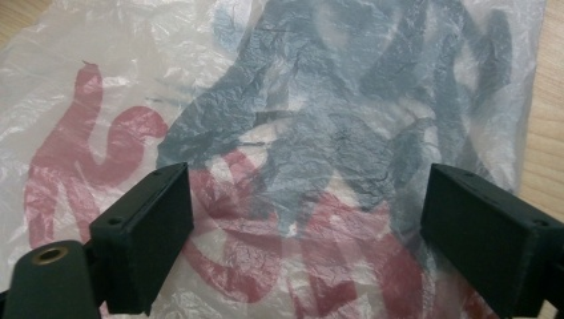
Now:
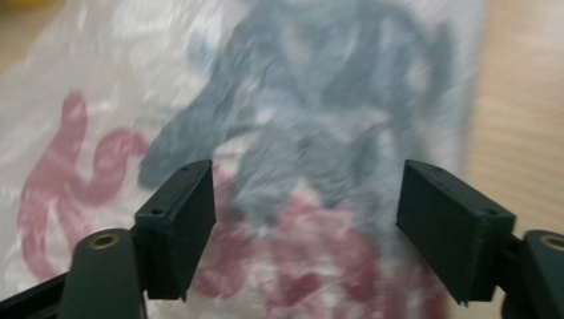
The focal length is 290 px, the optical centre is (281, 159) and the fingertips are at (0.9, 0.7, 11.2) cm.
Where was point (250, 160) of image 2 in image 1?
[280, 150]
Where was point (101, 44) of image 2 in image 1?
[121, 11]
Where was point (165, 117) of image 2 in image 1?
[188, 96]
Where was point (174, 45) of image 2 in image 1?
[200, 18]
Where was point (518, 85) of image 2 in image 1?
out of view
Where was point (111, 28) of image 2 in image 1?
out of view
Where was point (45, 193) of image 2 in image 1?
[54, 173]
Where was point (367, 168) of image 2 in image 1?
[409, 168]
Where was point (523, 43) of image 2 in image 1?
out of view
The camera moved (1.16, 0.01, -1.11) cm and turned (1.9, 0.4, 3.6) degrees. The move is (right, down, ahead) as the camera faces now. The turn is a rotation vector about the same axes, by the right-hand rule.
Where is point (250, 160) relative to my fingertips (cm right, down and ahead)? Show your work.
In image 1: (280, 150)
Lens distortion: small
With the camera's turn undone = (280, 150) rotated by (-1.9, -0.4, -3.6) degrees = (278, 160)
Parallax in x = 278 - 250 = 28 px
Pixels from centre = 278 - 281 = -3 px
Depth = (focal length * move right - pixels from centre * move ahead) / parallax = (290 * 1.16 - (-3) * (-1.11)) / 28 = (336.4 - 3.33) / 28 = 333.07 / 28 = 11.9 cm
Right of the camera = (x - centre x) * depth / focal length = (250 - 281) * 11.9 / 290 = -1.3 cm
Down from the camera = (y - centre y) * depth / focal length = (160 - 159) * 11.9 / 290 = 0.0 cm
From the fingertips = (right, down, depth) - fingertips = (-1.3, 0.0, 11.9) - (0.9, 0.7, 11.2) = (-2.2, -0.7, 0.7) cm
Between the fingers? maybe
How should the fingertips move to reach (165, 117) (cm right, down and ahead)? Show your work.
In image 1: (188, 96)
Lens distortion: small
With the camera's turn undone = (188, 96) rotated by (-1.9, -0.4, -3.6) degrees = (183, 112)
Parallax in x = 183 - 165 = 18 px
Pixels from centre = 183 - 281 = -98 px
Depth = (focal length * move right - pixels from centre * move ahead) / parallax = (290 * 1.16 - (-98) * (-1.11)) / 18 = (336.4 - 108.78) / 18 = 227.62 / 18 = 12.6 cm
Right of the camera = (x - centre x) * depth / focal length = (165 - 281) * 12.6 / 290 = -5.0 cm
Down from the camera = (y - centre y) * depth / focal length = (117 - 159) * 12.6 / 290 = -1.8 cm
From the fingertips = (right, down, depth) - fingertips = (-5.0, -1.8, 12.6) - (0.9, 0.7, 11.2) = (-5.9, -2.5, 1.4) cm
Between the fingers? no
